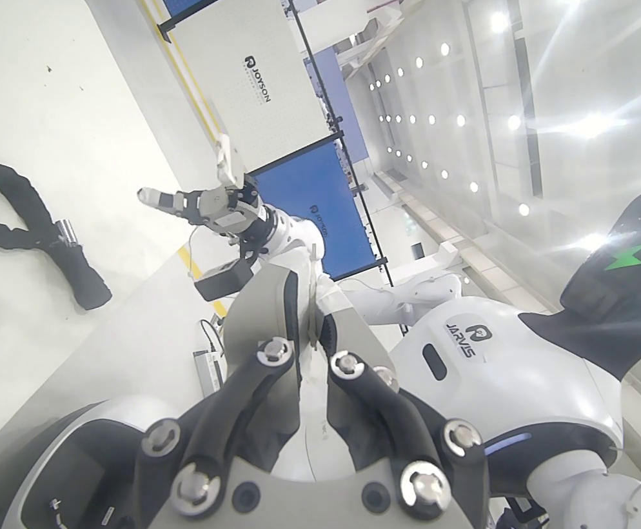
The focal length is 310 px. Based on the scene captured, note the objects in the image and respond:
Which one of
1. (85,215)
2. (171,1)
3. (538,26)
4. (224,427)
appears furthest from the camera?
(538,26)

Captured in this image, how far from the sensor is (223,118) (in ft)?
10.021

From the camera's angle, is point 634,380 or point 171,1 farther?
point 634,380

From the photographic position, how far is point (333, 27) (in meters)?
4.928

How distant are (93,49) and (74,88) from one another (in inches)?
6.69

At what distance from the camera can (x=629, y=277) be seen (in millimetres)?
408

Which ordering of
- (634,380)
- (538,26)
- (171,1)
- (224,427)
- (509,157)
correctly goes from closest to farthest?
(224,427), (171,1), (634,380), (538,26), (509,157)

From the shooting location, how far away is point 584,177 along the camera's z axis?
163.53 inches

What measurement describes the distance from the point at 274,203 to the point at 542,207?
172.40 inches

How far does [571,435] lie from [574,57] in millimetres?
5308

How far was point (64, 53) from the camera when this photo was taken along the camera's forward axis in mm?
564

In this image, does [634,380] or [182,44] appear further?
[634,380]

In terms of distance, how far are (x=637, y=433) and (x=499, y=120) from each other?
15.834ft

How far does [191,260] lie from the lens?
1.914m

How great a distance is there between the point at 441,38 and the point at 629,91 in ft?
11.670

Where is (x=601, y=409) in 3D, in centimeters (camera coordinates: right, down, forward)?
(35.6, 18.1, 36.0)

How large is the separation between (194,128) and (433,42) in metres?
5.528

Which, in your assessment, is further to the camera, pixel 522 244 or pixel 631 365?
pixel 522 244

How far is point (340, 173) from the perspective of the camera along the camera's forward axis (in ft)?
10.657

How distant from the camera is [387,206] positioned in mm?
6509

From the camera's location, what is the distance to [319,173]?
3.255 m

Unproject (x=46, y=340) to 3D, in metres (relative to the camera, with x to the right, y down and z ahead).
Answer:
(-0.349, 0.096, 0.366)

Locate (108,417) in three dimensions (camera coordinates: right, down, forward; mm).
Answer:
(-518, 370, 698)
